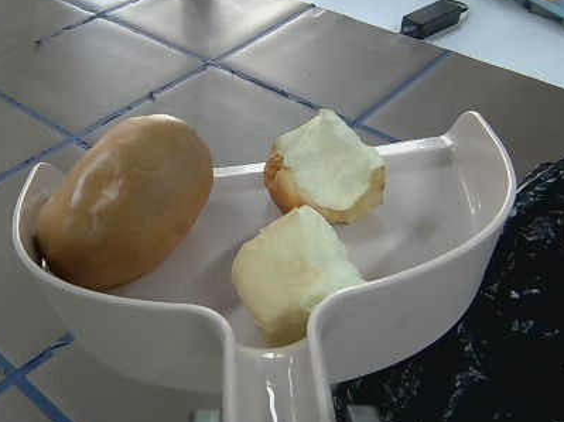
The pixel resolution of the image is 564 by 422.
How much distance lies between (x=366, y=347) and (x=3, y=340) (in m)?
0.43

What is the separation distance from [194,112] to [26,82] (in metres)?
0.24

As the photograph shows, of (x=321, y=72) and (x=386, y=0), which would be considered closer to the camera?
(x=321, y=72)

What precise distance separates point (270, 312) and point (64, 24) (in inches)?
35.42

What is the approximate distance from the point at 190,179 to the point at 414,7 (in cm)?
108.5

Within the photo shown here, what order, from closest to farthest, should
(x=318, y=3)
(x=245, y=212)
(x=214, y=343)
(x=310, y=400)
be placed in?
(x=310, y=400)
(x=214, y=343)
(x=245, y=212)
(x=318, y=3)

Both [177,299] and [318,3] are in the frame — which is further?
[318,3]

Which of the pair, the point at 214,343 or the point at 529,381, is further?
the point at 529,381

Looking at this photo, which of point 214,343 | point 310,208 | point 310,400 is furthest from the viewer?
point 310,208

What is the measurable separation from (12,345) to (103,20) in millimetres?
627

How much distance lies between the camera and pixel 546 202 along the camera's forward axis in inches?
20.48

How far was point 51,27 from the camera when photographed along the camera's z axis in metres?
0.99

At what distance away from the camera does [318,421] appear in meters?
0.16

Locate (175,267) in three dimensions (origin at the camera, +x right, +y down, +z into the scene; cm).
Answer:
(-4.2, 2.2, 25.8)

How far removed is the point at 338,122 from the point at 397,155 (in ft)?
0.10

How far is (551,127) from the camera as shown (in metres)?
0.80

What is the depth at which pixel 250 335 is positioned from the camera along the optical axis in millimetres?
226

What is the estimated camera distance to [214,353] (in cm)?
18.5

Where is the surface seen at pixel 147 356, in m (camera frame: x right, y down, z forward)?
(-0.041, 0.044, 0.197)

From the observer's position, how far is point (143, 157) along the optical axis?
241mm

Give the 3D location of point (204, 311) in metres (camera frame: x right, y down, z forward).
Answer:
(-0.021, 0.027, 0.177)

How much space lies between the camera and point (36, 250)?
0.23 metres

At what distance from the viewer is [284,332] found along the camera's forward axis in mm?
217
